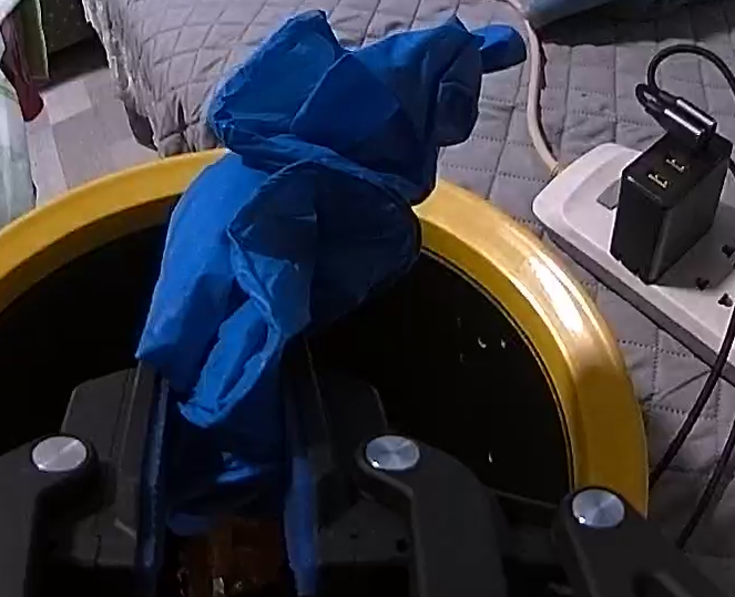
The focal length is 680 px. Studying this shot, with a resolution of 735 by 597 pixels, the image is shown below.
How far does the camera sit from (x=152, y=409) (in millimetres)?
92

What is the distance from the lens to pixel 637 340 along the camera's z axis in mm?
326

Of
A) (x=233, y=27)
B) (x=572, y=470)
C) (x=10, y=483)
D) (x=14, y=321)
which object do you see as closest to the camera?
(x=10, y=483)

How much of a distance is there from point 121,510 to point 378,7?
573 mm

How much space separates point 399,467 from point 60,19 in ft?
4.978

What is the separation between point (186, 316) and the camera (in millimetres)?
97

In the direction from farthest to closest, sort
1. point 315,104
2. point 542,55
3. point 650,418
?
point 542,55 → point 650,418 → point 315,104

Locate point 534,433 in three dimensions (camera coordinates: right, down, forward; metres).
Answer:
(0.061, 0.050, 0.239)

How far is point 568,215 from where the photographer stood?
355 millimetres

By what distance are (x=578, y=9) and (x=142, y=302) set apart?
397mm

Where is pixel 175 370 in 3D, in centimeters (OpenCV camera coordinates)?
(-2.8, 1.1, 9.7)

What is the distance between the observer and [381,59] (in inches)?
4.17

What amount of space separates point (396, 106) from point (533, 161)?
1.059 feet

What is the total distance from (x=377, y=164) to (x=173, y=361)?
4.8 centimetres

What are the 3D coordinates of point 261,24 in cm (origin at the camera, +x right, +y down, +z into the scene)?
(-9.1, -24.3, 56.7)

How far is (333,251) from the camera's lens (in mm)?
115

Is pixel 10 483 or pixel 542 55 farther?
pixel 542 55

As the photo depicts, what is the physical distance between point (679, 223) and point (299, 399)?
0.255 meters

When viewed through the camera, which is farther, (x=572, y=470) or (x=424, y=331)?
(x=424, y=331)

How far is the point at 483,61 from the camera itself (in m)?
0.118

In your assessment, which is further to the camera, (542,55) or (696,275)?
(542,55)

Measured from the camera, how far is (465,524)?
76 mm

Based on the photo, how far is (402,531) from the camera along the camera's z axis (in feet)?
0.256
